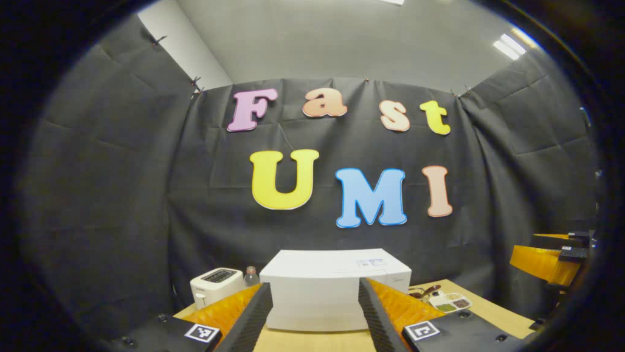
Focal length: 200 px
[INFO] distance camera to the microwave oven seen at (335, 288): 46cm
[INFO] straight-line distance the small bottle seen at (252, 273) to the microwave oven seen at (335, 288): 34cm
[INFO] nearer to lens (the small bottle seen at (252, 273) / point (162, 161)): the small bottle seen at (252, 273)
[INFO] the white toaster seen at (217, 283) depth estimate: 53cm
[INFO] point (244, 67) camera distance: 250cm
